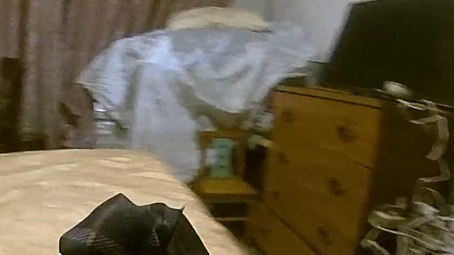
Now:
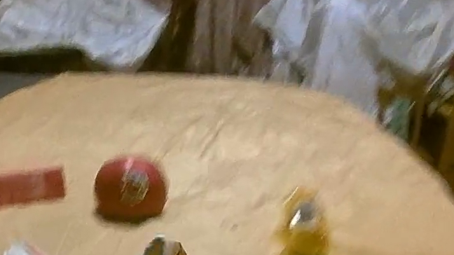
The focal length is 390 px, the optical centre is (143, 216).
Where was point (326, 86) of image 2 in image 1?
[145, 138]
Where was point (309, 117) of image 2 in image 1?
[107, 186]
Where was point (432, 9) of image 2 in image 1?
[248, 50]
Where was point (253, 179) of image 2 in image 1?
out of view
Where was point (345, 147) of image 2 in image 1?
hidden
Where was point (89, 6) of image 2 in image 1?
out of view
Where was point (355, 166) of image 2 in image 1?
hidden
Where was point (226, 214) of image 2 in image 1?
out of view
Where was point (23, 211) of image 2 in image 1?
out of view
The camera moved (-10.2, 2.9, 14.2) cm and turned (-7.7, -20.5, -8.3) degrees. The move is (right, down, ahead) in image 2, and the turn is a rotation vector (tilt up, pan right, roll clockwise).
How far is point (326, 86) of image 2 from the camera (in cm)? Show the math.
Match in image 1: (145, 138)
Lens distortion: too large to triangulate
Depth by eye ~ 165.9 cm
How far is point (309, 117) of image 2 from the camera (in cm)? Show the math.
Match in image 1: (107, 186)
Lens distortion: too large to triangulate
Depth by eye ~ 85.0 cm
